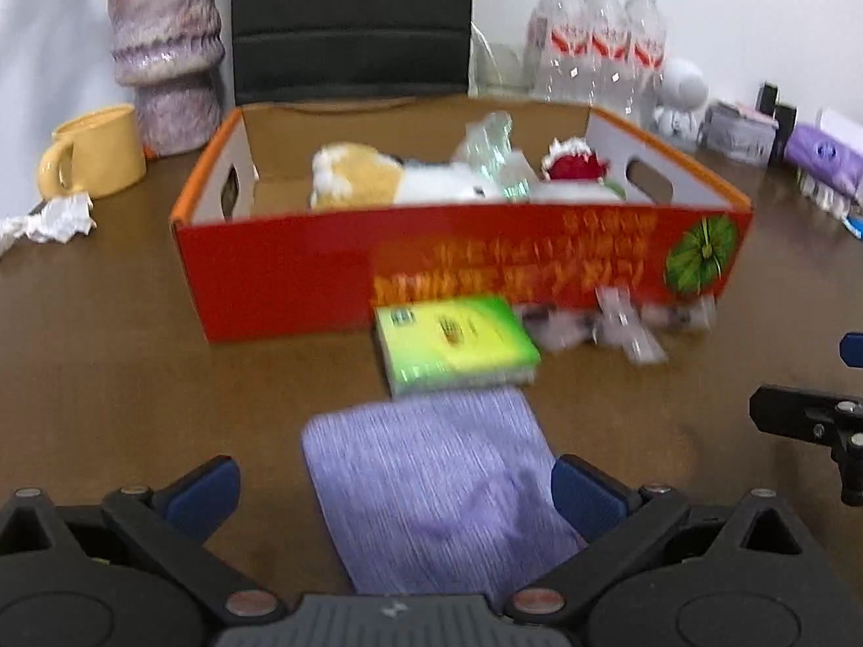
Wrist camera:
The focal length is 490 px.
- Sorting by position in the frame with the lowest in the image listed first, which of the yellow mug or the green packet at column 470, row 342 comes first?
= the green packet
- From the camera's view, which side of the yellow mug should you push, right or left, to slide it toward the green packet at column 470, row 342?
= left
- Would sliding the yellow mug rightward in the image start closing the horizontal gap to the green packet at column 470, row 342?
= yes
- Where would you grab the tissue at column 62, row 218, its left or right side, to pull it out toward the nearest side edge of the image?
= left
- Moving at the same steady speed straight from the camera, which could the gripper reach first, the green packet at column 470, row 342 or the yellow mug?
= the green packet
